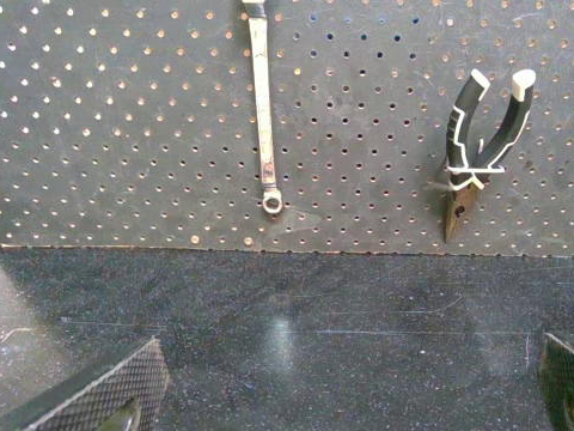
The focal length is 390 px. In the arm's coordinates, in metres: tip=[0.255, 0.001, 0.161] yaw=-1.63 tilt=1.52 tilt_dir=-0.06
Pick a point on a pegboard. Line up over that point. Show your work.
Pegboard: at (113, 127)
Going straight down, the gripper lands: below the picture
Error right in the picture ≈ -0.211 m
Error up in the picture ≈ 0.245 m
Picture right, in the arm's axes = (cos(yaw), sin(yaw)) = (cos(-1.63), sin(-1.63)) = (-0.059, -0.998)
Picture up, in the arm's axes = (-sin(yaw), cos(yaw)) = (0.998, -0.059)
Move = error right × picture right + error up × picture up = -0.211 × (-0.059, -0.998) + 0.245 × (0.998, -0.059) = (0.257, 0.196) m
New position = tip + move = (0.255, 0.001) + (0.257, 0.196) = (0.512, 0.197) m
Length of the move = √(0.257² + 0.196²) = 0.323 m
Lined up already (within 0.02 m)? 0.323 ≥ 0.02, so no
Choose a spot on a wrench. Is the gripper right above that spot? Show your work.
Wrench: at (269, 207)
Going straight down, the gripper lands: below the picture
Error right in the picture ≈ -0.080 m
Error up in the picture ≈ 0.248 m
Picture right, in the arm's axes = (cos(yaw), sin(yaw)) = (cos(-1.63), sin(-1.63)) = (-0.059, -0.998)
Picture up, in the arm's axes = (-sin(yaw), cos(yaw)) = (0.998, -0.059)
Move = error right × picture right + error up × picture up = -0.080 × (-0.059, -0.998) + 0.248 × (0.998, -0.059) = (0.252, 0.065) m
New position = tip + move = (0.255, 0.001) + (0.252, 0.065) = (0.507, 0.066) m
Length of the move = √(0.252² + 0.065²) = 0.260 m
Lined up (within 0.02 m)? 0.260 ≥ 0.02, so no
